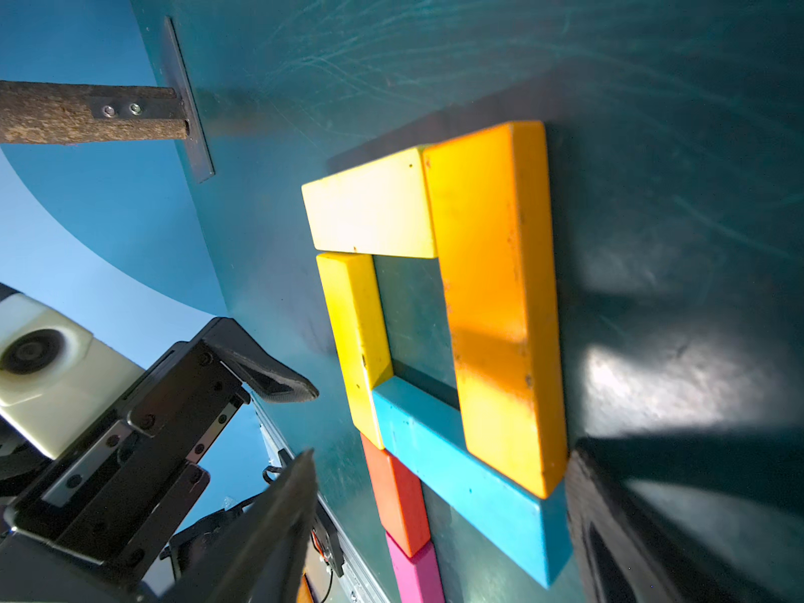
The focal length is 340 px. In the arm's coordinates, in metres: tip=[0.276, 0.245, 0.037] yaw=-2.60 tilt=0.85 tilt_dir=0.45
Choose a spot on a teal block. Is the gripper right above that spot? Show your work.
Teal block: pixel (522, 522)
Spot straight below the gripper: (472, 452)
Offset right in the picture: about 0.019 m
Offset up in the picture: about -0.009 m
Picture right, in the arm's axes = (cos(yaw), sin(yaw)) = (cos(-2.60), sin(-2.60)) = (-0.857, -0.516)
Picture up, in the arm's axes = (-sin(yaw), cos(yaw)) = (0.516, -0.857)
Move = offset right * picture right + offset up * picture up = 0.019 * (-0.857, -0.516) + (-0.009) * (0.516, -0.857) = (-0.021, -0.002) m
Goal = tip + move = (0.276, 0.245) + (-0.021, -0.002) = (0.255, 0.243) m
Length of the move = sqrt((-0.021)^2 + (-0.002)^2) = 0.021 m
Lined up (within 0.02 m)? 0.021 >= 0.02, so no
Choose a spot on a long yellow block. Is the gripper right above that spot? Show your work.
Long yellow block: pixel (348, 277)
Spot straight below the gripper: (472, 452)
Offset right in the picture: about -0.072 m
Offset up in the picture: about 0.033 m
Picture right, in the arm's axes = (cos(yaw), sin(yaw)) = (cos(-2.60), sin(-2.60)) = (-0.857, -0.516)
Picture up, in the arm's axes = (-sin(yaw), cos(yaw)) = (0.516, -0.857)
Move = offset right * picture right + offset up * picture up = -0.072 * (-0.857, -0.516) + 0.033 * (0.516, -0.857) = (0.079, 0.009) m
Goal = tip + move = (0.276, 0.245) + (0.079, 0.009) = (0.355, 0.254) m
Length of the move = sqrt(0.079^2 + 0.009^2) = 0.080 m
Lined up (within 0.02 m)? 0.080 >= 0.02, so no
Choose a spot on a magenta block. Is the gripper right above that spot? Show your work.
Magenta block: pixel (415, 570)
Spot straight below the gripper: (472, 452)
Offset right in the picture: about -0.038 m
Offset up in the picture: about -0.111 m
Picture right, in the arm's axes = (cos(yaw), sin(yaw)) = (cos(-2.60), sin(-2.60)) = (-0.857, -0.516)
Picture up, in the arm's axes = (-sin(yaw), cos(yaw)) = (0.516, -0.857)
Move = offset right * picture right + offset up * picture up = -0.038 * (-0.857, -0.516) + (-0.111) * (0.516, -0.857) = (-0.025, 0.115) m
Goal = tip + move = (0.276, 0.245) + (-0.025, 0.115) = (0.251, 0.360) m
Length of the move = sqrt((-0.025)^2 + 0.115^2) = 0.118 m
Lined up (within 0.02 m)? 0.118 >= 0.02, so no
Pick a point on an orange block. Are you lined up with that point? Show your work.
Orange block: pixel (398, 493)
Spot straight below the gripper: (472, 452)
Offset right in the picture: about -0.049 m
Offset up in the picture: about -0.068 m
Picture right, in the arm's axes = (cos(yaw), sin(yaw)) = (cos(-2.60), sin(-2.60)) = (-0.857, -0.516)
Picture up, in the arm's axes = (-sin(yaw), cos(yaw)) = (0.516, -0.857)
Move = offset right * picture right + offset up * picture up = -0.049 * (-0.857, -0.516) + (-0.068) * (0.516, -0.857) = (0.007, 0.084) m
Goal = tip + move = (0.276, 0.245) + (0.007, 0.084) = (0.283, 0.329) m
Length of the move = sqrt(0.007^2 + 0.084^2) = 0.084 m
Lined up (within 0.02 m)? 0.084 >= 0.02, so no
